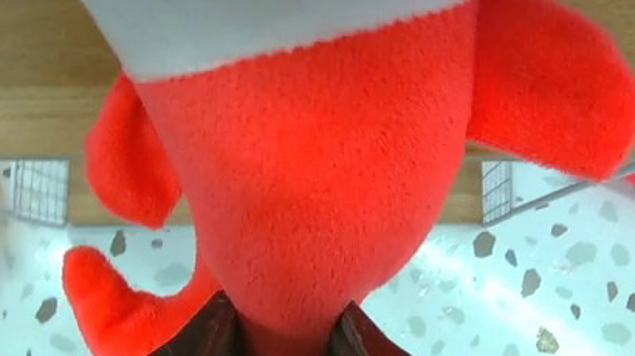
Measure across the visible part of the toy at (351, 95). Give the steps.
Real span ≈ 10.9 cm
Opposite edges: (92, 133), (619, 57)
Apparent span = √((619 - 92)² + (133 - 57)²) = 532 px
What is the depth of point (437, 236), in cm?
42.4
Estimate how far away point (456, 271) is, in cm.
42.2
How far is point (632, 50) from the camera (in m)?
0.174
